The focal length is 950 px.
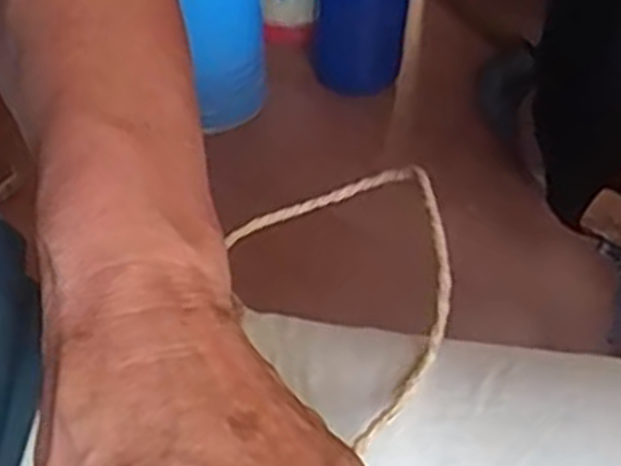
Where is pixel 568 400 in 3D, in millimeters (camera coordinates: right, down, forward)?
(88, 58, 336)

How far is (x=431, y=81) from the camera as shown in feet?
4.107

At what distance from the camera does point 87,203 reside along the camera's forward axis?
0.274m

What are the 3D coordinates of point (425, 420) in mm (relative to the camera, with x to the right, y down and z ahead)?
(39, 66, 336)

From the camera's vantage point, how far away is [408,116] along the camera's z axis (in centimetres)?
123.2

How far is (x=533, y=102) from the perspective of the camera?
1.040 m

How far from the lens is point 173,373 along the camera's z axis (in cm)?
24.5

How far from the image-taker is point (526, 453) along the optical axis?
325mm

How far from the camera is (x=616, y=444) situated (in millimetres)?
321

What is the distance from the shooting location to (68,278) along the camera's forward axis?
10.40 inches

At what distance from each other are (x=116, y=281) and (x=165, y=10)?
12.9 centimetres

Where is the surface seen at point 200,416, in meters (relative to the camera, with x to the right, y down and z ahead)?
(-0.028, 0.046, 0.238)

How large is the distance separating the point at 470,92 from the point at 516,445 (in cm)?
89.9

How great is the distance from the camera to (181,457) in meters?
0.230

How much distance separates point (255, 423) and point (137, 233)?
0.068 metres

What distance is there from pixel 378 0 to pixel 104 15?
30.97 inches
